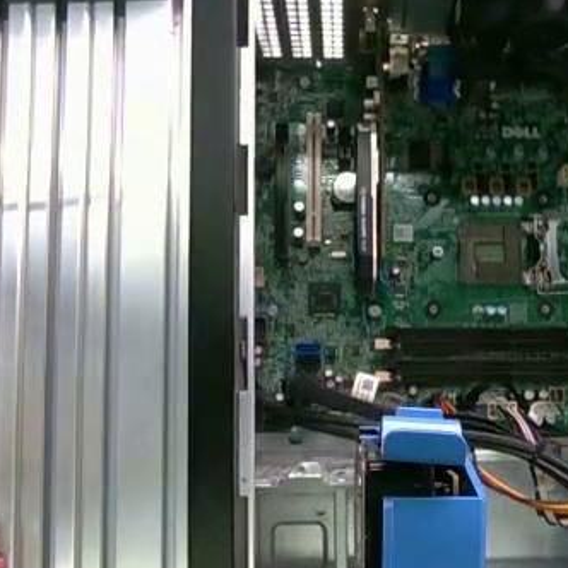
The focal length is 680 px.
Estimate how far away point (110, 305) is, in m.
0.457
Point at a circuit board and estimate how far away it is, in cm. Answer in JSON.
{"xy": [473, 171], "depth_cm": 45.5}
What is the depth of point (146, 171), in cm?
46.3
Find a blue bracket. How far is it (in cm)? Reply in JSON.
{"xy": [435, 534], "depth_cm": 12.6}
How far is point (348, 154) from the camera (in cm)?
44.6
